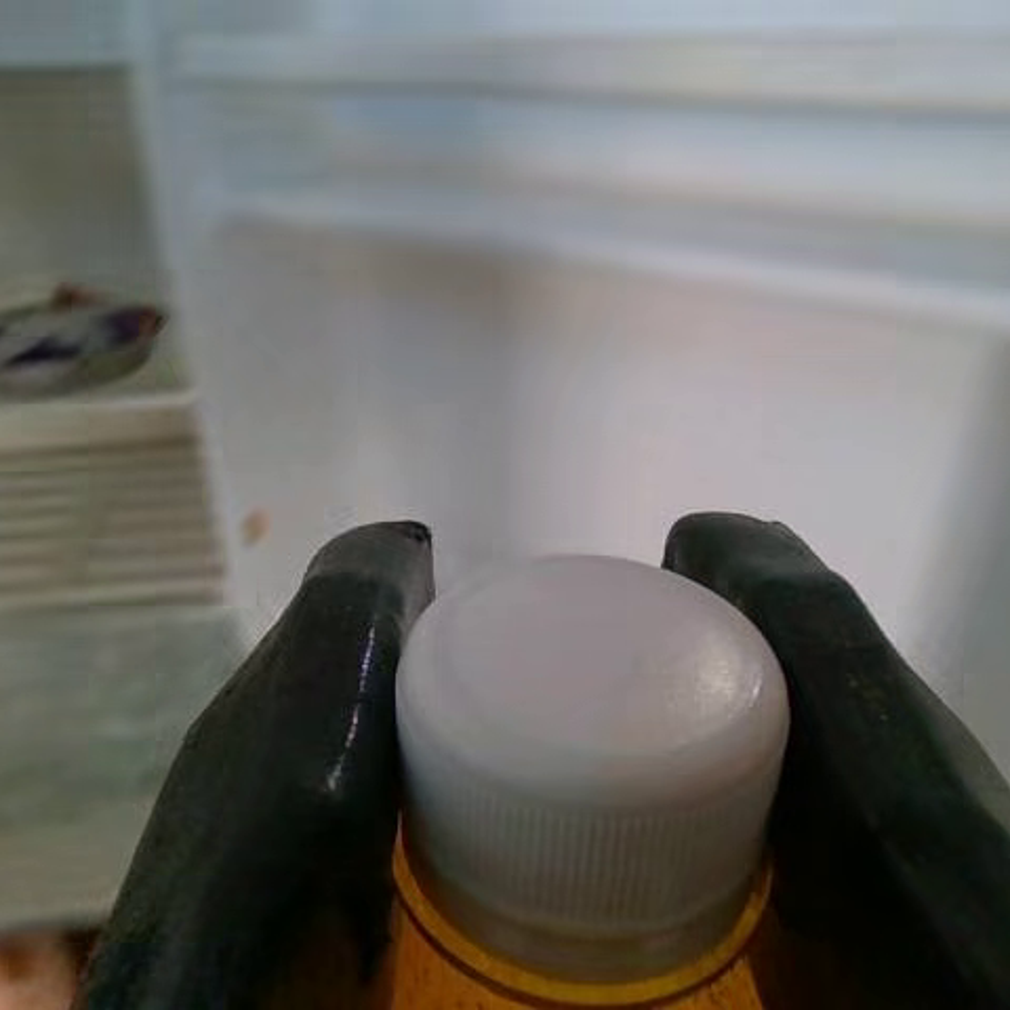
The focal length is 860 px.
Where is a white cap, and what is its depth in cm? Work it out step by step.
Pixel: (592, 705)
Edge pixels: (407, 769), (779, 769)
Size in pixels = 779 - 407 = 372 px
Real size ≈ 2.6 cm
Depth = focal length * real size / size in pixels = 860 * 2.6 / 372 = 6.0 cm
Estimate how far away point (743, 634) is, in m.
0.067
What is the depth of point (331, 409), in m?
0.401
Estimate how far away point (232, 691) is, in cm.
6.6
